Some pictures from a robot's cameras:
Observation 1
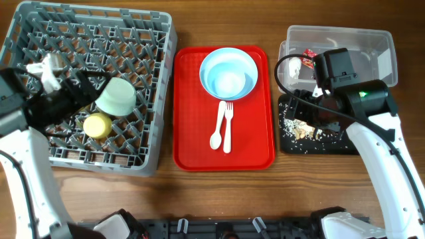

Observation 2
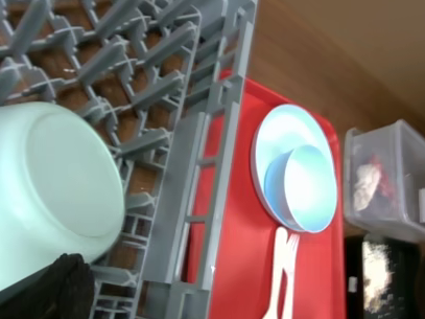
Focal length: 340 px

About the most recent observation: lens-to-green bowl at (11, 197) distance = 171mm
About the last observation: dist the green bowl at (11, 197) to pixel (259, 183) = 303mm
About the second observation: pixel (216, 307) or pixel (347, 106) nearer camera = Pixel (216, 307)
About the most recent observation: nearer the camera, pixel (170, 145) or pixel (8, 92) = Pixel (8, 92)
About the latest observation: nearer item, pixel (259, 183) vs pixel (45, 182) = Pixel (45, 182)
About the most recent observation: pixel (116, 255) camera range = 316mm
